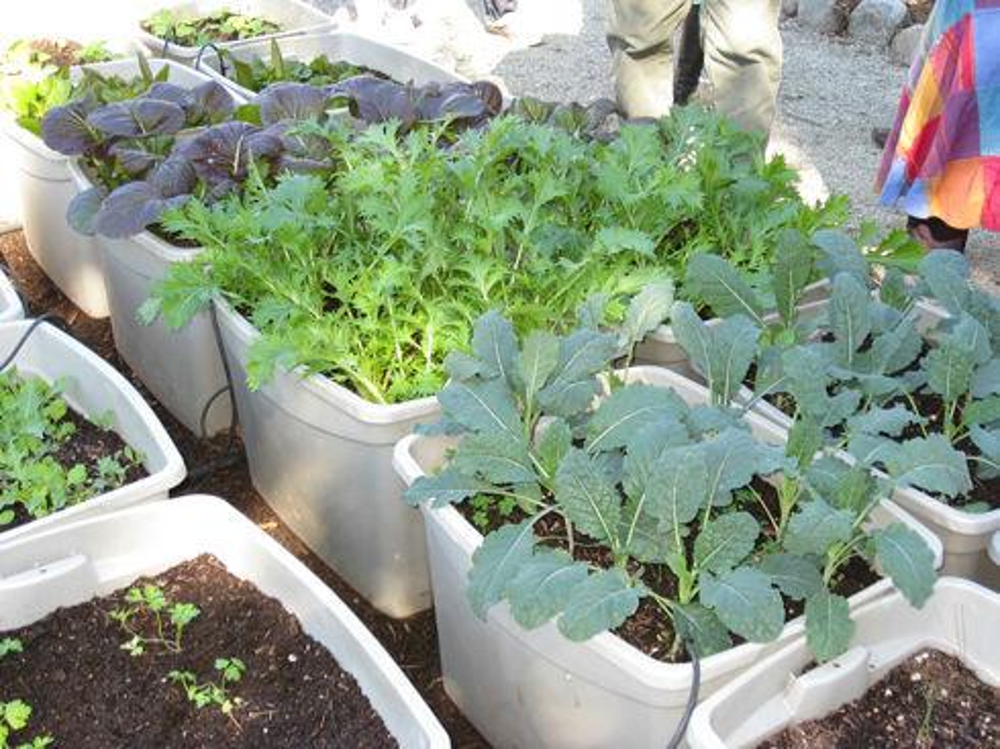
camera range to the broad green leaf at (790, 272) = 7.0ft
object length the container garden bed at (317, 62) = 2.0ft
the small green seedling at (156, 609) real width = 0.3ft
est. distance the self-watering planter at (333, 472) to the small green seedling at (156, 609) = 1.2ft
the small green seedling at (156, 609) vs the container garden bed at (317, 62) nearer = the small green seedling
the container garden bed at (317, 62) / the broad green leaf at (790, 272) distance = 5.0ft
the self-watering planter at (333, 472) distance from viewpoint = 7.2ft
